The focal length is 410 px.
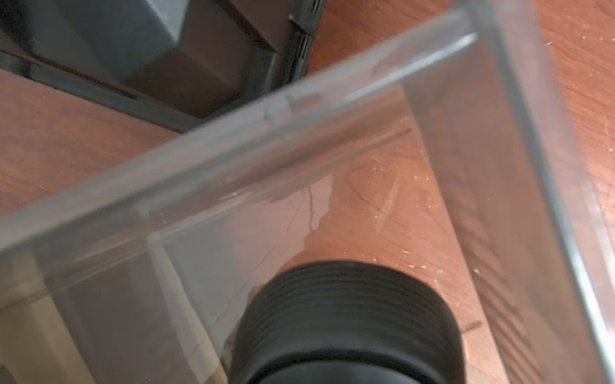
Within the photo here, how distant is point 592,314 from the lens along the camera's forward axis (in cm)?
6.0

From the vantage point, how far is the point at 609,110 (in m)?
0.25

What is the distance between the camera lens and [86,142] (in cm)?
30.7

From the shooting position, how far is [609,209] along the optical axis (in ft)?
0.82

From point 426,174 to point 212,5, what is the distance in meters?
0.18

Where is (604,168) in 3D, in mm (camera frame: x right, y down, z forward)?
(189, -14, 248)

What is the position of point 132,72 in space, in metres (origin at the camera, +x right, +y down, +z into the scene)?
(-0.051, -0.033, 0.122)

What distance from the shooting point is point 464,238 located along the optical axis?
263 mm

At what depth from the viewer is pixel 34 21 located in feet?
0.38

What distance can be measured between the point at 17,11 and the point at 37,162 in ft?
0.78

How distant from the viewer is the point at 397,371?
0.08 m

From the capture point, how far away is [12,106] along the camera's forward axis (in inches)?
12.39

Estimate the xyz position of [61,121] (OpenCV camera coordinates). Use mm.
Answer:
(-178, -48, 309)

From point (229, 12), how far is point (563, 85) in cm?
22.0

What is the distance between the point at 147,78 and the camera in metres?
0.13
